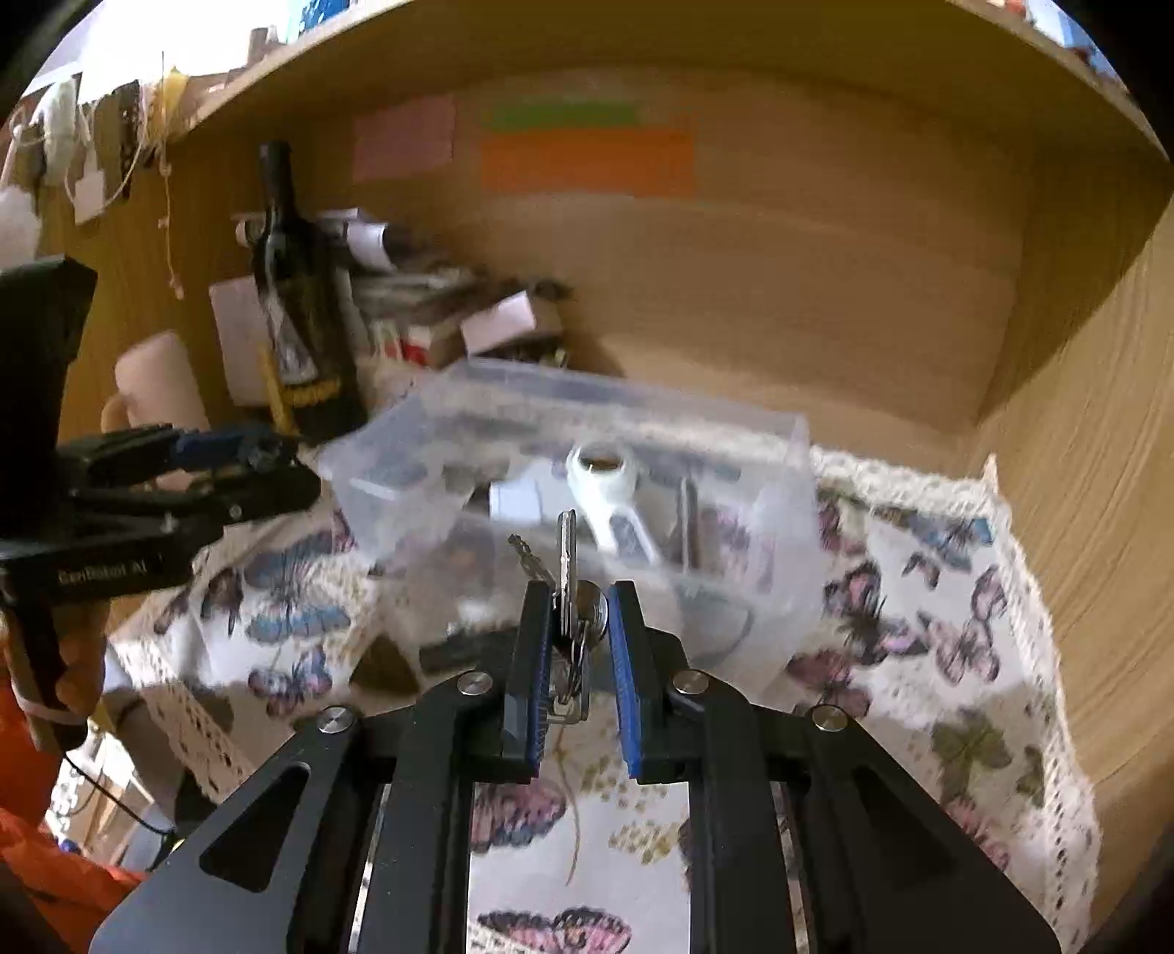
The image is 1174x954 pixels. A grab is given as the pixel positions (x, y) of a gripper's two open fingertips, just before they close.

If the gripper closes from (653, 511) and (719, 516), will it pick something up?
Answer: No

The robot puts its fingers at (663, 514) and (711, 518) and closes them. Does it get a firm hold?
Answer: Yes

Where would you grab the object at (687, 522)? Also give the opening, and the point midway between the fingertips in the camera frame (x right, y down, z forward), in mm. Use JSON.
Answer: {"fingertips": [[662, 517], [712, 520]], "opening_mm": 34, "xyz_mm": [73, 21, 293]}

